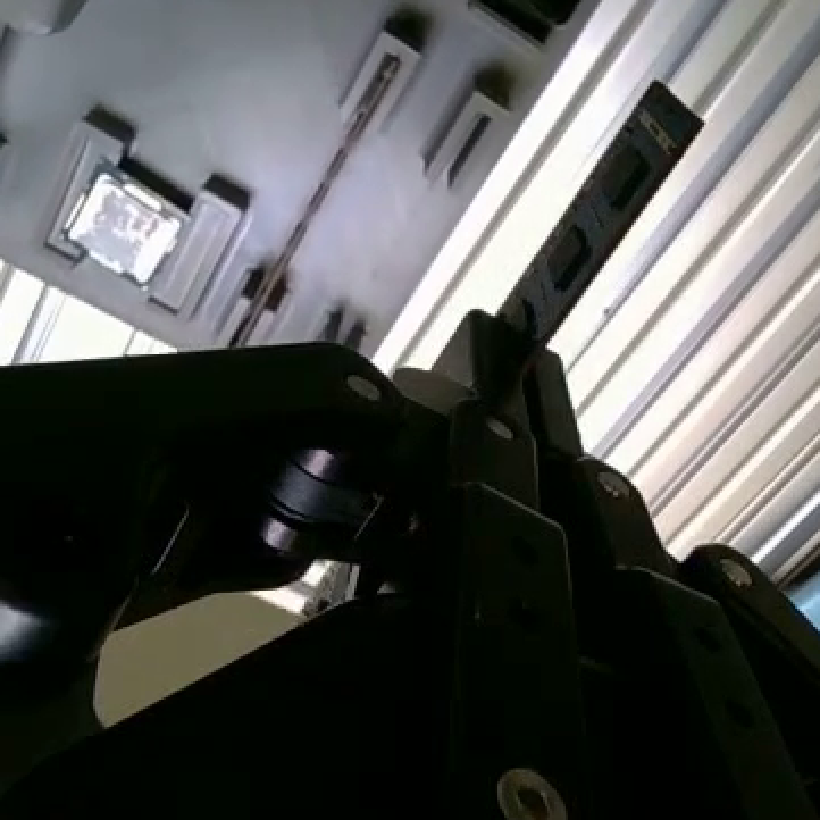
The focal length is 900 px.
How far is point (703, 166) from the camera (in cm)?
34.0
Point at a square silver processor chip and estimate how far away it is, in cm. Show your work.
Position in the image: (128, 228)
Edges: (81, 200), (167, 254)
Apparent size = √((167 − 81)² + (254 − 200)²) = 102 px
Real size ≈ 3.6 cm
Distance = focal length × real size ÷ apparent size = 900 × 3.6 ÷ 102 = 31.8 cm
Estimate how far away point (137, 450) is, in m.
0.08
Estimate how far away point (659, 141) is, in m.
0.14
